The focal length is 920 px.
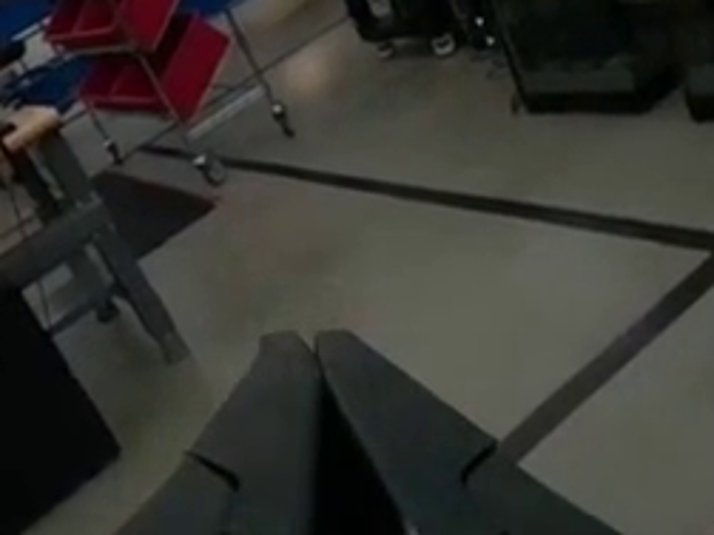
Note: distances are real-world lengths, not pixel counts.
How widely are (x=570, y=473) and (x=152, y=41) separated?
8.557 ft

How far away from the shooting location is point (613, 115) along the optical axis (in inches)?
117.58

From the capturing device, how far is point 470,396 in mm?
2101

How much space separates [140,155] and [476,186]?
2365mm

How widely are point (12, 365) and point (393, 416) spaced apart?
236.3 cm

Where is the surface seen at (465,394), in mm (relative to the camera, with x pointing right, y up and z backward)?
(228, -277, -2114)

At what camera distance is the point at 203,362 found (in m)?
2.693

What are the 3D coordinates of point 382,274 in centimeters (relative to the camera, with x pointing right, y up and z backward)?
(6.3, -1.8, -272.4)

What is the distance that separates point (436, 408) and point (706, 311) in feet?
6.804

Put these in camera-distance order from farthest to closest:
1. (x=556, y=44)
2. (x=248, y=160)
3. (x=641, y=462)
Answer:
(x=248, y=160) > (x=556, y=44) > (x=641, y=462)

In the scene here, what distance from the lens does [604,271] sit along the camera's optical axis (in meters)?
2.307

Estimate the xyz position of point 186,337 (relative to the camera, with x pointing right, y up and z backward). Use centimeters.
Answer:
(-54.2, -21.9, -287.4)

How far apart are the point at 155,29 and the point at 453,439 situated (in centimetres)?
383.6

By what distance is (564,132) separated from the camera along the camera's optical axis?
302.8cm

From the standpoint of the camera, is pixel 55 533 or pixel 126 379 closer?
pixel 55 533

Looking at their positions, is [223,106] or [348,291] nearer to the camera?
[348,291]

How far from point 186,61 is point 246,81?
95.1cm

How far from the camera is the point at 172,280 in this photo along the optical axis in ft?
10.742

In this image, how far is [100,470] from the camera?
95.11 inches

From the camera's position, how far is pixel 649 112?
2.911 m

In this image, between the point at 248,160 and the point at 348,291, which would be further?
the point at 248,160

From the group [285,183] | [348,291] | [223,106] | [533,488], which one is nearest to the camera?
[533,488]

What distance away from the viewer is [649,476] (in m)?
1.717
